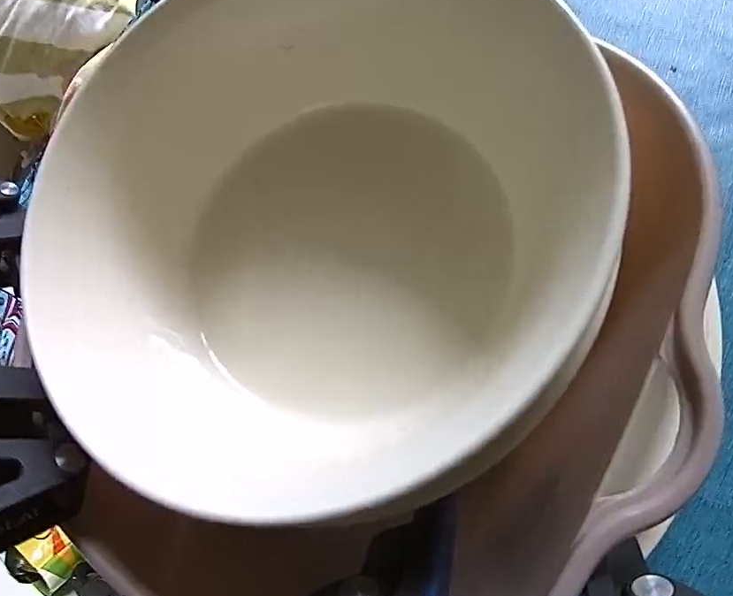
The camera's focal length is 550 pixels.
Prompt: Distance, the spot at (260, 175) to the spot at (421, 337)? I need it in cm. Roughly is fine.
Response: I'd say 7 centimeters.

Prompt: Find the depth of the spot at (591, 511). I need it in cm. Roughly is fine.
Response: That's 8 centimeters.

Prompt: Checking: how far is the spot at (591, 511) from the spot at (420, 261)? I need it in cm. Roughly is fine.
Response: The distance is about 8 centimeters.

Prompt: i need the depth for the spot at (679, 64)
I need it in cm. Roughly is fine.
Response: About 18 centimeters from the camera.

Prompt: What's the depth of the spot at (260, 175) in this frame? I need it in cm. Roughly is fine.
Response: It's 15 centimeters away.

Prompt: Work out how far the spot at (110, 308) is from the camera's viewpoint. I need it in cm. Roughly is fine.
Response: Roughly 11 centimeters.

